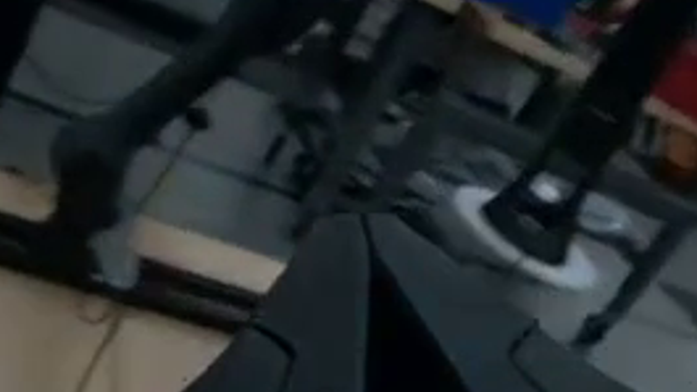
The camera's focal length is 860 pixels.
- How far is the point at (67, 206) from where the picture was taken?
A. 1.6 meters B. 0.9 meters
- B. 0.9 meters
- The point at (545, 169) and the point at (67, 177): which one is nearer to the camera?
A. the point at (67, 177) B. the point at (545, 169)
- A. the point at (67, 177)
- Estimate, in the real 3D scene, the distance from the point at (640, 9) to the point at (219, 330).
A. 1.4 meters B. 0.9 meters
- A. 1.4 meters
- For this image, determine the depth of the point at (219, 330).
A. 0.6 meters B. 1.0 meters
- B. 1.0 meters
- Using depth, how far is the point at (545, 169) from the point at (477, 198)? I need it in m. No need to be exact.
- 0.2 meters
